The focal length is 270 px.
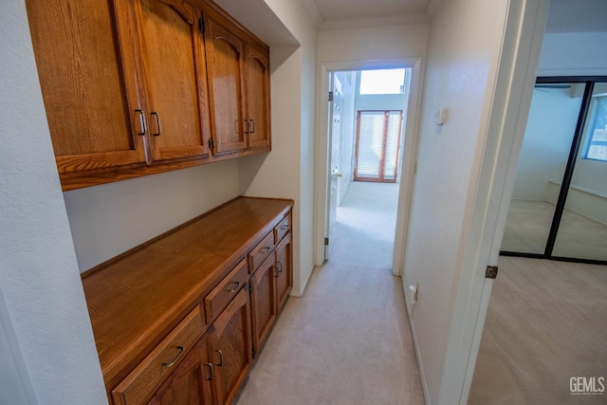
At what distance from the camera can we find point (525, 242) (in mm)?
3283

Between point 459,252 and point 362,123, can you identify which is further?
point 362,123

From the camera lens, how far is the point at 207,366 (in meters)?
1.12

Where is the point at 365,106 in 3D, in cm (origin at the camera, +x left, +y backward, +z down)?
(-169, -730, -261)

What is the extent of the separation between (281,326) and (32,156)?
6.44 feet

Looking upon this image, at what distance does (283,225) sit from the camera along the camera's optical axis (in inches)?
78.6

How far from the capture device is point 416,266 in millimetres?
2076

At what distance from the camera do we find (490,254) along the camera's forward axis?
42.5 inches

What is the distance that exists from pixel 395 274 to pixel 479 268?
1.84 meters

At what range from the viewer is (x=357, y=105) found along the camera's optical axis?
735 cm

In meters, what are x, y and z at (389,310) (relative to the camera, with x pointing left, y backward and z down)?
(-0.73, -2.29, 0.92)

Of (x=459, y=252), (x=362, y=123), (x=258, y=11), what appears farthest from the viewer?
(x=362, y=123)

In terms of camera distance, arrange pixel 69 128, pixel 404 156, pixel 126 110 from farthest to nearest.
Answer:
1. pixel 404 156
2. pixel 126 110
3. pixel 69 128

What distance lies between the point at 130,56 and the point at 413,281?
222 cm

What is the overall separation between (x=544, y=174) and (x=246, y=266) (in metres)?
3.76

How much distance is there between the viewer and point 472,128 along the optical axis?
112cm

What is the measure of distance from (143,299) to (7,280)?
603 mm

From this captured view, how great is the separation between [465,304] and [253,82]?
69.2 inches

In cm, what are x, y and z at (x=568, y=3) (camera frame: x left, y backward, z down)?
(-206, -208, -155)

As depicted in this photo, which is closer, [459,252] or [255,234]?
[459,252]

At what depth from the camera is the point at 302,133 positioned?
2.13 metres

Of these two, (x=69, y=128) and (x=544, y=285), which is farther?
(x=544, y=285)

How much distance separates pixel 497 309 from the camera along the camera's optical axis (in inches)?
89.0
